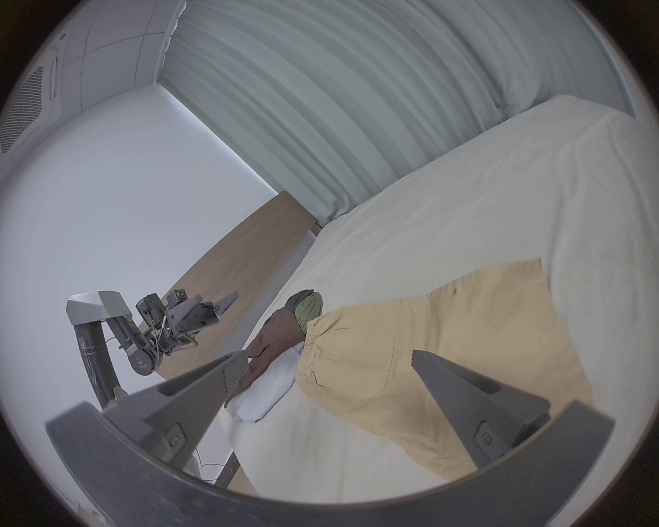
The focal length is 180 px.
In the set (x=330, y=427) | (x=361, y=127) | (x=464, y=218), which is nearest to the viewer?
(x=330, y=427)

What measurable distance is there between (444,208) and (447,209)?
0.02 meters

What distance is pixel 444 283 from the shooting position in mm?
303

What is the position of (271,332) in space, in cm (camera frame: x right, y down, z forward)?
(-20.5, 24.4, 59.7)

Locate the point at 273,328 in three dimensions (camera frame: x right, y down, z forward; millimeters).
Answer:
(-203, 232, 614)

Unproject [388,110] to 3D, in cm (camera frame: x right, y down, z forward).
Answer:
(33.5, -86.1, 77.7)

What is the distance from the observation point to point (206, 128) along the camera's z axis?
3.807 feet

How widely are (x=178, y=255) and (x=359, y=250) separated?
1.02 meters

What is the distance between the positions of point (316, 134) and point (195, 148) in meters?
1.00

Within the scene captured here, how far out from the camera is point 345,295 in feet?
1.77

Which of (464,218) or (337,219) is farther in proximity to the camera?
(337,219)

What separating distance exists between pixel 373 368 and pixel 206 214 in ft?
4.23

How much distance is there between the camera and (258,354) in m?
0.55

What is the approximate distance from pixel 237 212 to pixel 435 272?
1.28m

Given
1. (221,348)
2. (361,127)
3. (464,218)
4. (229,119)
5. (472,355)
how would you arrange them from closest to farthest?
(472,355) < (464,218) < (221,348) < (361,127) < (229,119)

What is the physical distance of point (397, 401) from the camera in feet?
0.65

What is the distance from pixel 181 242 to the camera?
35.05 inches

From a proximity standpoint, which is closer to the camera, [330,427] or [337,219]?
[330,427]

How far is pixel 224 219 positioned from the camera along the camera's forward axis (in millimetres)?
1106

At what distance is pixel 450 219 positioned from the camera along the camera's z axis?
415mm

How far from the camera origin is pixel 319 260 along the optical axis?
95.1cm

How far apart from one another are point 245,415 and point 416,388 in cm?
45.6

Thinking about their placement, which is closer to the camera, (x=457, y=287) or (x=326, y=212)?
(x=457, y=287)
